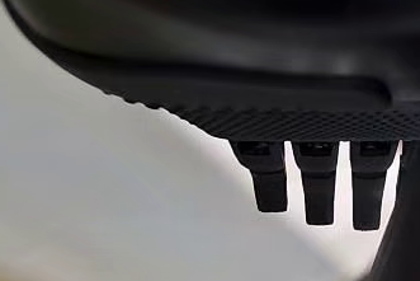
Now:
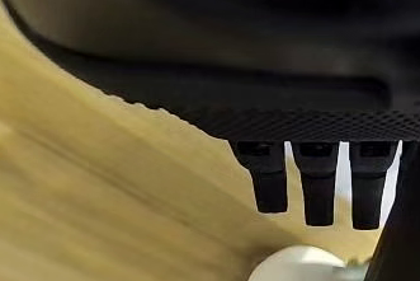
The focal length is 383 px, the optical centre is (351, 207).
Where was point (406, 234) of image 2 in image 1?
on the gripper
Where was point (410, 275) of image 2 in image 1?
on the gripper
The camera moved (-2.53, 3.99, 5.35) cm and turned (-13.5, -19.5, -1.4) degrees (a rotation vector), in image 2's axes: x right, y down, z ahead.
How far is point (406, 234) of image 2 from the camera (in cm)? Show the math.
In image 1: it moves with the camera, so can't triangulate
Estimated depth ~ 6.3 cm
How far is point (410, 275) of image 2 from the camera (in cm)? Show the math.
In image 1: it moves with the camera, so can't triangulate
Estimated depth ~ 6.4 cm
